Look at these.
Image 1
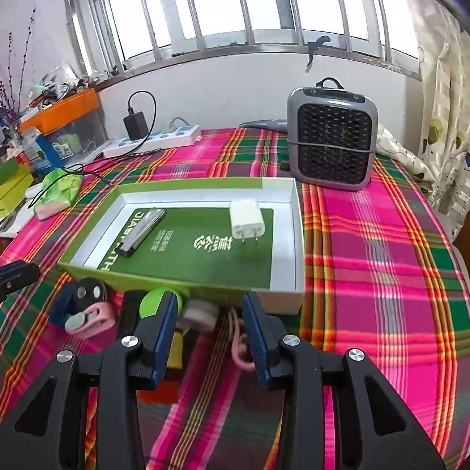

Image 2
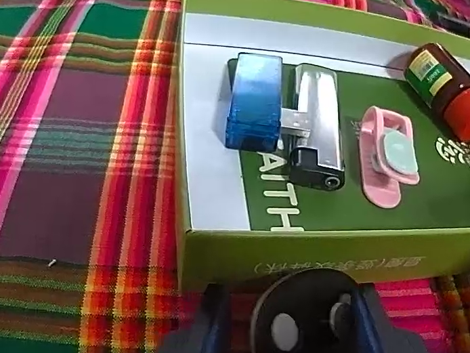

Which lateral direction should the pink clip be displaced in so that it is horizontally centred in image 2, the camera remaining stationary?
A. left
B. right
A
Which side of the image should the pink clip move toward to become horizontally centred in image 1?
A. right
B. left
A
